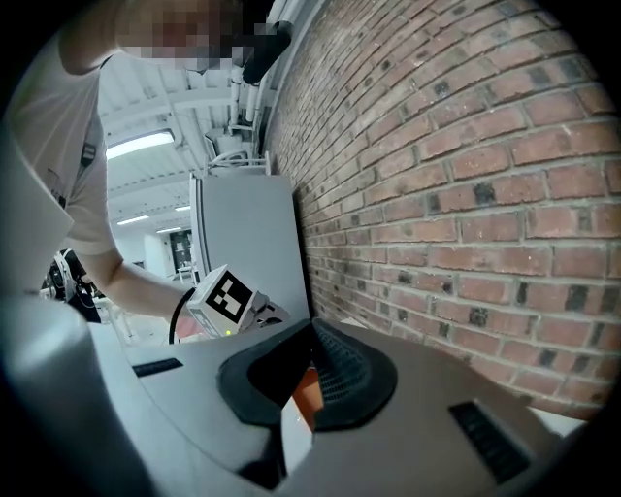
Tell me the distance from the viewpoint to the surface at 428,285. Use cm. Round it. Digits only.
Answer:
29
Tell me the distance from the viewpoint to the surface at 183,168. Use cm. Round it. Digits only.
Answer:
221
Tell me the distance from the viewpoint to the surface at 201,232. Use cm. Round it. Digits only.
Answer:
62
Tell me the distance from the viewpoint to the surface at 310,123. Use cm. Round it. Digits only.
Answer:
64
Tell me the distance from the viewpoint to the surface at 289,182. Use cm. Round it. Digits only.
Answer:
83
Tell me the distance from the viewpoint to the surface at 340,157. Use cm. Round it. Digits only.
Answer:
50
